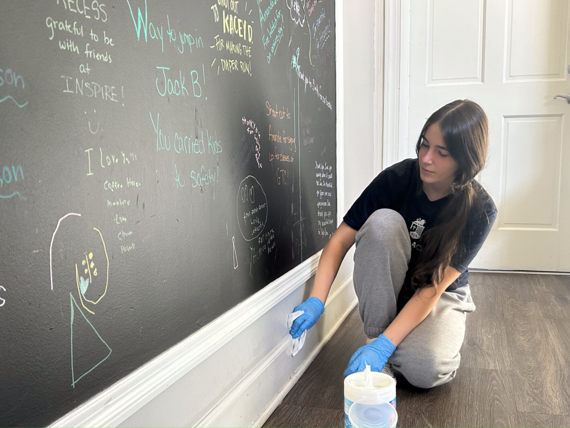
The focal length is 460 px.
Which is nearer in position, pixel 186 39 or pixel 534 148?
pixel 186 39

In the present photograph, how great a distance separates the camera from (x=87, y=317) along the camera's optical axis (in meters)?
0.67

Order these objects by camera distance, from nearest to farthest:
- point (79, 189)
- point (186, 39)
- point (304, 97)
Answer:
point (79, 189), point (186, 39), point (304, 97)

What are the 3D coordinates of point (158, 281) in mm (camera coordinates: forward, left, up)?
(826, 229, -123)

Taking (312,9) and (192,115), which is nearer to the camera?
(192,115)

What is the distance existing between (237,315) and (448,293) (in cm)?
75

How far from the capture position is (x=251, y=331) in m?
1.17

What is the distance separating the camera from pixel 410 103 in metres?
2.79

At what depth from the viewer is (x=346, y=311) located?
2027 millimetres

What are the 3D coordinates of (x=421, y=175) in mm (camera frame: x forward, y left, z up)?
(1360, -404, 114)

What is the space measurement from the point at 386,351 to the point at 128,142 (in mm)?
886

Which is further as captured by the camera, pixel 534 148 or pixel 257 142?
pixel 534 148

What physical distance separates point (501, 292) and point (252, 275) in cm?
167

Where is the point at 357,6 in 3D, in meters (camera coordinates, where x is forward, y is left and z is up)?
(2.20, -0.35, 1.00)

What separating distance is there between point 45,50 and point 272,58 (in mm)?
748

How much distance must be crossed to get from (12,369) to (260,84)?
863mm

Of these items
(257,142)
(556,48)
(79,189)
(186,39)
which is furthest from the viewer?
(556,48)

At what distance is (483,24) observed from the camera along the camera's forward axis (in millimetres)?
2623

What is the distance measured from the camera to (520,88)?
260 centimetres

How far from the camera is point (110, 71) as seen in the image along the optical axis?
0.70 m

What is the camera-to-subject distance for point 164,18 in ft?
2.70

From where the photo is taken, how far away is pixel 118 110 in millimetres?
722

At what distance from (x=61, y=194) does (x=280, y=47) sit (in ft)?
2.85
